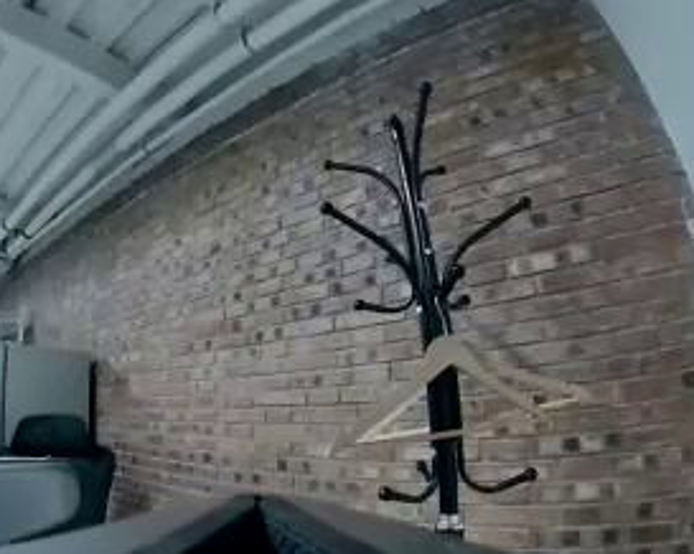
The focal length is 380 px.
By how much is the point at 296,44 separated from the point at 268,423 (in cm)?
140.9

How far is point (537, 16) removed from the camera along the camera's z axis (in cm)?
111.8

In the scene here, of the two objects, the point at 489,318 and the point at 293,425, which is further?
the point at 293,425

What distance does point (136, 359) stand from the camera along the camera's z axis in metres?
1.656

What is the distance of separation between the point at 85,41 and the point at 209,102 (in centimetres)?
71.3

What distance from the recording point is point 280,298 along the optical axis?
133.5 centimetres

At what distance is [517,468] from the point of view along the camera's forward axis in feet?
2.943

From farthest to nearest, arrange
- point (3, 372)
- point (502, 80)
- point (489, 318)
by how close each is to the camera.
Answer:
point (3, 372), point (502, 80), point (489, 318)

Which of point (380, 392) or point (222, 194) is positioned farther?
point (222, 194)

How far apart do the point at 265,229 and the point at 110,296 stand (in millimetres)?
1138

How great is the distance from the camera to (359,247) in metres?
1.238

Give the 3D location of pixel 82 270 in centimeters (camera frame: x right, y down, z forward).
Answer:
(-170.5, -7.2, 212.5)

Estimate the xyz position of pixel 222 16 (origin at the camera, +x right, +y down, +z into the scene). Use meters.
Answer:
(-0.391, -0.925, 1.174)

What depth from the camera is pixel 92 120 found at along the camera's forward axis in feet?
4.882

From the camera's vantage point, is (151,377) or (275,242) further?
(151,377)

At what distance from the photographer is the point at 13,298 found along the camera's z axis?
9.212ft

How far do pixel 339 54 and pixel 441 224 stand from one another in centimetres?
85.8

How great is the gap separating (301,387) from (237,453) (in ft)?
1.238

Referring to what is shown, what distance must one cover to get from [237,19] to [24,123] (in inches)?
64.72

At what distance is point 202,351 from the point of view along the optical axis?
1.459 meters

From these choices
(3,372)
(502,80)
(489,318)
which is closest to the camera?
(489,318)

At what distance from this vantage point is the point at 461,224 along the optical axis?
1105 mm

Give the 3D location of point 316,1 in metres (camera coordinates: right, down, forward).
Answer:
(-0.066, -0.945, 1.188)
